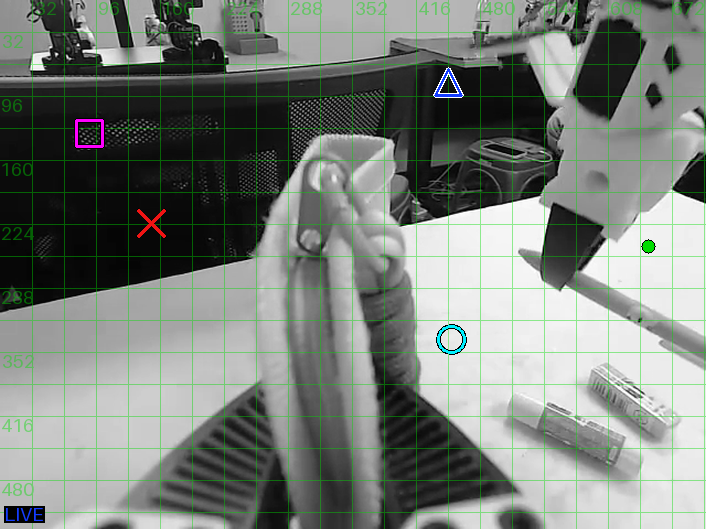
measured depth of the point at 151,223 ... 54.2 cm
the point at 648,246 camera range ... 58.0 cm
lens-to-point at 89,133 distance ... 45.1 cm
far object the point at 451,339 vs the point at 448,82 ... The point at 448,82
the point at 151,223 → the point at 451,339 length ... 34.2 cm
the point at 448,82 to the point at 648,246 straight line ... 181.2 cm
